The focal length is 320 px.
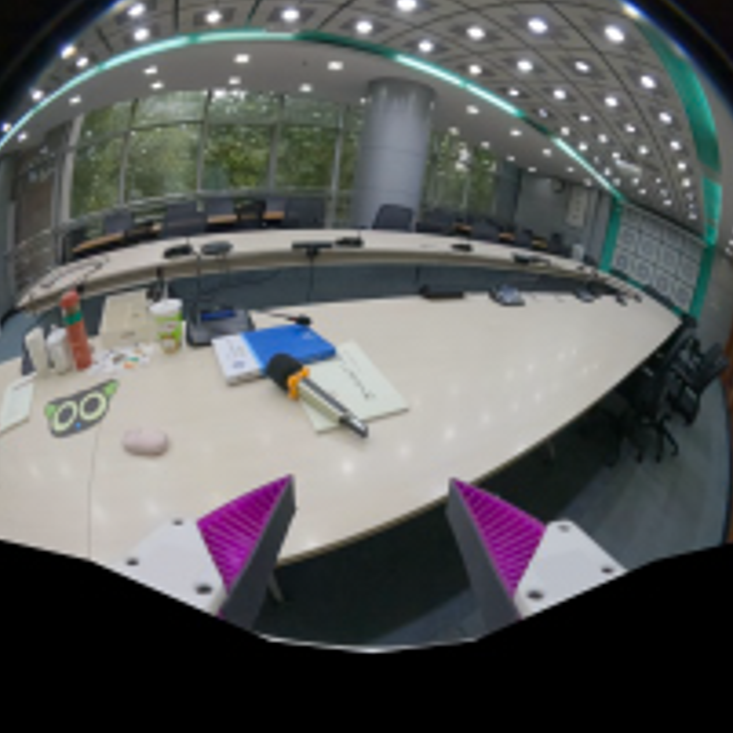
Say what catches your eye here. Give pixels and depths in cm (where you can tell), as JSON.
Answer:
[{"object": "yellow strip", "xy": [344, 392]}, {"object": "round pillar", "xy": [395, 147], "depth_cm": 349.1}]

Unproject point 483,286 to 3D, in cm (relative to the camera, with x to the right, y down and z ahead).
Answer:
(152.4, -105.0, 389.8)

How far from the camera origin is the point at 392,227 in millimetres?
3620

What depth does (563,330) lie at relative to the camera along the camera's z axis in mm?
1322

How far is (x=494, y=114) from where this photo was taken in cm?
386.5

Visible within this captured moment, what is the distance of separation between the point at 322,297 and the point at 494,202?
293.31 inches

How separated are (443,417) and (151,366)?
738 mm

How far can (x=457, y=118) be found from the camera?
450.8 centimetres

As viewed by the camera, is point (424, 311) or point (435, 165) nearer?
point (424, 311)

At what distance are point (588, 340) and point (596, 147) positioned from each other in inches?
221.20

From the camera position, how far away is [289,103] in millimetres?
3922

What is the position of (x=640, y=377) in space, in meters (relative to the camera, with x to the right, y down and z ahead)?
(1.598, 0.069, 1.338)

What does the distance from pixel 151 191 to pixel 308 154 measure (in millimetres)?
2822

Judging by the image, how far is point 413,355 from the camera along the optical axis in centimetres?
90.9

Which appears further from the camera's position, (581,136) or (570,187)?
(570,187)

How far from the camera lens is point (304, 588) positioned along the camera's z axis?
93.8cm

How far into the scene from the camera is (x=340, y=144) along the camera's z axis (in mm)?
4862

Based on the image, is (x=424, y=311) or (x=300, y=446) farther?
(x=424, y=311)
